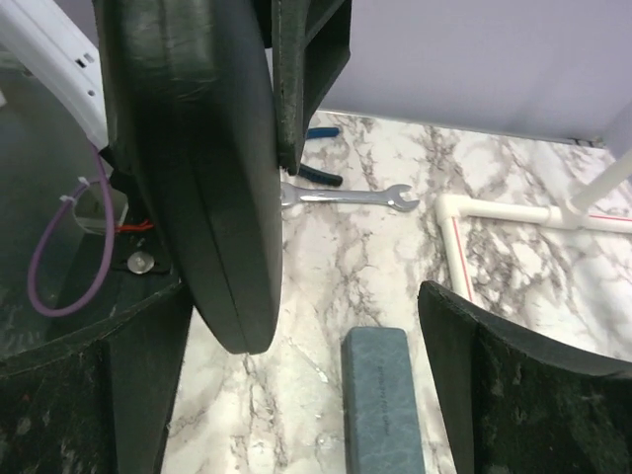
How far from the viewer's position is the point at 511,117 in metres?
0.739

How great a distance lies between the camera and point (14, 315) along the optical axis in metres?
0.413

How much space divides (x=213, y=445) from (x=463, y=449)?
344 mm

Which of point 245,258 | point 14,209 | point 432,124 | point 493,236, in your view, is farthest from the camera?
point 432,124

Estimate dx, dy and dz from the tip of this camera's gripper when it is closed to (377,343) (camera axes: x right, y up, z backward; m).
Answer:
(0.070, -0.093, -0.273)

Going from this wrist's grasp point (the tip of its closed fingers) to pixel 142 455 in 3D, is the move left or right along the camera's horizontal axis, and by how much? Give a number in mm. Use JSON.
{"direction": "left", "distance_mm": 43}

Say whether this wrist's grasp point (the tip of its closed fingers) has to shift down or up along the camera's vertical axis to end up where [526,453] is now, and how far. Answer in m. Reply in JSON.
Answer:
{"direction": "down", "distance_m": 0.020}

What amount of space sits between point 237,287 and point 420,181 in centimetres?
54.4

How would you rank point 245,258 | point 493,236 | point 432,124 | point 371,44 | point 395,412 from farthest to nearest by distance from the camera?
point 432,124
point 371,44
point 493,236
point 395,412
point 245,258

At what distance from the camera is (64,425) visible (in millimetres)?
74

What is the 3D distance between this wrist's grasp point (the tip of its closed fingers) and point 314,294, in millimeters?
336

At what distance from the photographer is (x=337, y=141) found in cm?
63.5

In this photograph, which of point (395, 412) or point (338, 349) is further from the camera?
point (338, 349)

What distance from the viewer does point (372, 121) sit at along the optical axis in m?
0.677

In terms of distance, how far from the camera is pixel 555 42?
2.032 ft

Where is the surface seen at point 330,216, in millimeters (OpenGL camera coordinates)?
(16, 33, -550)

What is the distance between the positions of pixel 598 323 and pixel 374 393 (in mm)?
348

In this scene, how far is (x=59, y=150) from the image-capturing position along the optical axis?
1.774 ft

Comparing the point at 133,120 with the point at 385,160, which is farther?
the point at 385,160

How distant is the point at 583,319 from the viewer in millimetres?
517

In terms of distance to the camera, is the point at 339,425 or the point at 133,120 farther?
the point at 339,425

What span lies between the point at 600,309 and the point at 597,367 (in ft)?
1.916

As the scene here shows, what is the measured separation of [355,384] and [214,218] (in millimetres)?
349

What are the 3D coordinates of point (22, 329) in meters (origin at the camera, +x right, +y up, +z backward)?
(-0.316, -0.095, -0.407)

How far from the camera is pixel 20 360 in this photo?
76 millimetres

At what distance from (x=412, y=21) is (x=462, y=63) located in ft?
0.401

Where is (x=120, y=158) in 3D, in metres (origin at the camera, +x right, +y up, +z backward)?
(-0.057, 0.023, -0.111)
